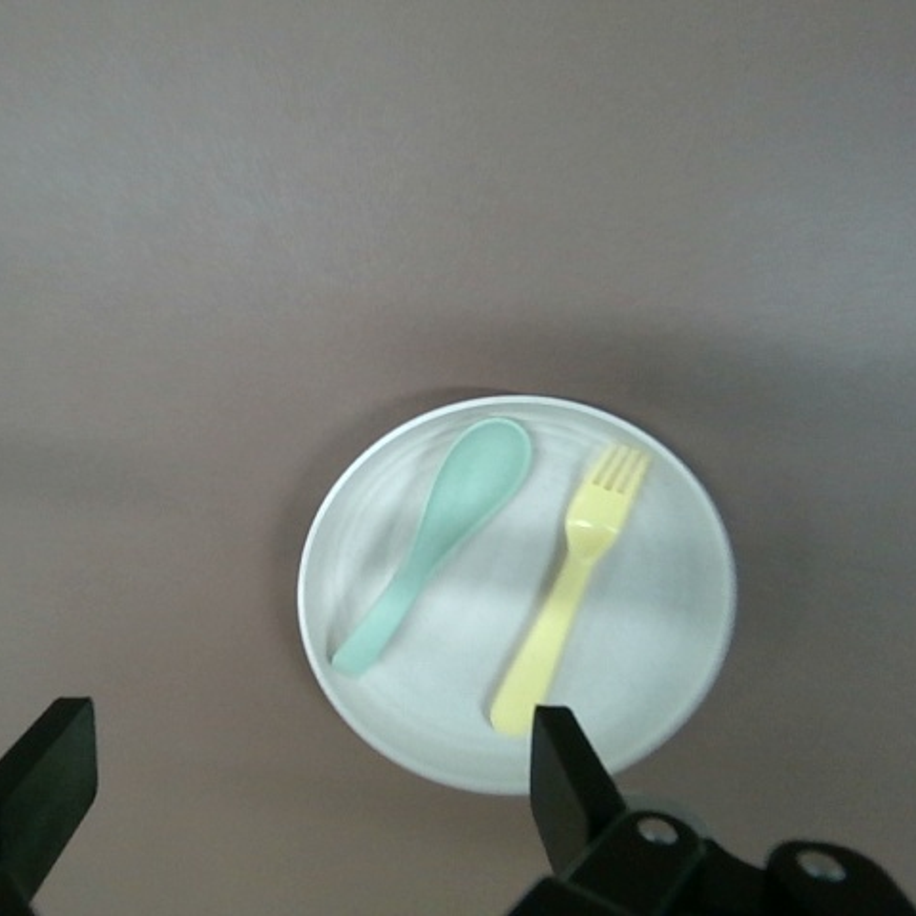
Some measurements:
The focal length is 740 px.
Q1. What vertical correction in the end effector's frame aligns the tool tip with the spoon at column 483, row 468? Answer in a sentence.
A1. The TCP, moving up or down in the gripper's own frame to center on the spoon at column 483, row 468, needs to go 1.8 in up.

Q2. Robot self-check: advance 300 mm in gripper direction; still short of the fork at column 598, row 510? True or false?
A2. false

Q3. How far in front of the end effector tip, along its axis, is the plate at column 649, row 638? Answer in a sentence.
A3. The fingertips would draw level with the plate at column 649, row 638 after a forward move of 7.7 in.

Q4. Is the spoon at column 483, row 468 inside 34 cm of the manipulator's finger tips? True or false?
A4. true

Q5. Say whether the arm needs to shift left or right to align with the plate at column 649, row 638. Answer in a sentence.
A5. The lateral correction needed for the plate at column 649, row 638 is to the right.

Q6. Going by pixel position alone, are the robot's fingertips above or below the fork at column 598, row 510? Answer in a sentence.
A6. In the picture, the robot's fingertips are below the fork at column 598, row 510.

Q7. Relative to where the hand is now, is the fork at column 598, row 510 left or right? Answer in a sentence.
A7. Compared with the jaws, the fork at column 598, row 510 is off to the right.

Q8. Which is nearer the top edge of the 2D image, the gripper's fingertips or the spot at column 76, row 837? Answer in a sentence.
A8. The gripper's fingertips are closer to the top edge than the spot at column 76, row 837.

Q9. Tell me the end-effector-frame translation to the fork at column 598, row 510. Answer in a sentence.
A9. In the end effector's frame, the offset from the fingertips to the fork at column 598, row 510 is 4.8 in to the right, 1.0 in up and 7.3 in forward.

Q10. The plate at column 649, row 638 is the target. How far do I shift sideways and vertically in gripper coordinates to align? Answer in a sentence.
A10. The alignment correction needed for the plate at column 649, row 638 in the gripper frame is 6.0 in to the right and 1.6 in down.

